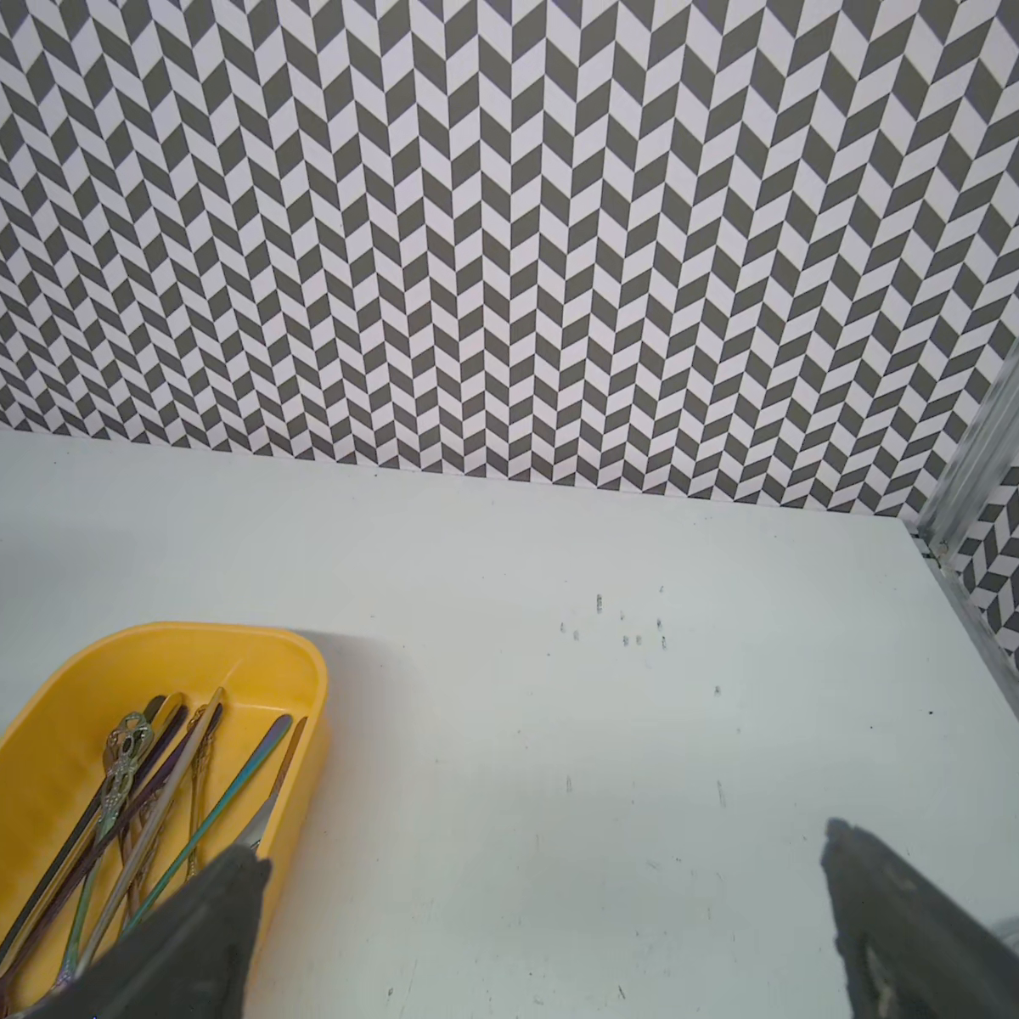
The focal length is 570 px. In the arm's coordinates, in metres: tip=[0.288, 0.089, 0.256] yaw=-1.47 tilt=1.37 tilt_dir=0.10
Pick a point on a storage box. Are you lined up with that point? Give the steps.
Storage box: pixel (23, 794)
Spot straight below the gripper: below the image
Error right in the image ≈ -0.263 m
Error up in the image ≈ 0.120 m
Image right, in the arm's axes = (cos(yaw), sin(yaw)) = (cos(-1.47), sin(-1.47)) = (0.101, -0.995)
Image up, in the arm's axes = (-sin(yaw), cos(yaw)) = (0.995, 0.101)
Move = error right × image right + error up × image up = -0.263 × (0.101, -0.995) + 0.120 × (0.995, 0.101) = (0.093, 0.274) m
New position = tip + move = (0.288, 0.089) + (0.093, 0.274) = (0.381, 0.363) m
Length of the move = √(0.093² + 0.274²) = 0.289 m
Lined up (within 0.02 m)? 0.289 ≥ 0.02, so no
